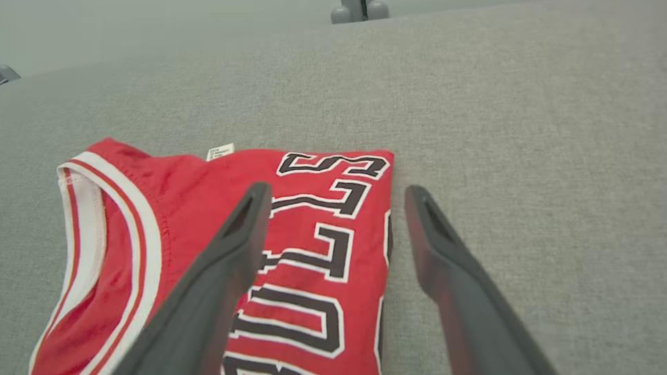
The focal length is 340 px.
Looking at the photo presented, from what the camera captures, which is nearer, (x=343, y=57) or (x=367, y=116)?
(x=367, y=116)

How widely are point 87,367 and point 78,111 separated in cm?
31.4

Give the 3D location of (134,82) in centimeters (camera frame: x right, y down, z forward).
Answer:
(-23.2, -12.3, 39.0)

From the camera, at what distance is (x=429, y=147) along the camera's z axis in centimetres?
23.0

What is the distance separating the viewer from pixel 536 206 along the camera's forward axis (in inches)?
7.57

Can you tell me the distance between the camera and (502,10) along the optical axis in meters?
0.328

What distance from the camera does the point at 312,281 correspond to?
0.164m

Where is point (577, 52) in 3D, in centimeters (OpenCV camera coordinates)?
(19.6, -10.9, 25.9)

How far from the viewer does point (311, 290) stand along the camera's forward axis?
16.1 centimetres

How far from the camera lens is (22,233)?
0.907 ft

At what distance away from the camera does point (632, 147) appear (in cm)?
20.0

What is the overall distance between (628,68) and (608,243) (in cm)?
15.4

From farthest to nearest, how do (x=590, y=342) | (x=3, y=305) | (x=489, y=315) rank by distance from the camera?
(x=3, y=305) → (x=590, y=342) → (x=489, y=315)

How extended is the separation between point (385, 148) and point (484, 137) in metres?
0.068

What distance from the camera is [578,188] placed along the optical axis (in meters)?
0.193

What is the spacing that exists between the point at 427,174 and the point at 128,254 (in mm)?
195

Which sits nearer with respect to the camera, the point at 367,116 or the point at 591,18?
the point at 367,116

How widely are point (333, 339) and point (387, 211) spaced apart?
0.244ft

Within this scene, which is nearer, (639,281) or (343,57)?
(639,281)

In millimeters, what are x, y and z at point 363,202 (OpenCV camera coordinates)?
(16, 7, 184)

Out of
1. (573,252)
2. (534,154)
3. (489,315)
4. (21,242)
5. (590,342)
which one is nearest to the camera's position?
(489,315)

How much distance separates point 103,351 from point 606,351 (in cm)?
24.6

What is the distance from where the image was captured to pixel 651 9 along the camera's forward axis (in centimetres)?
27.6
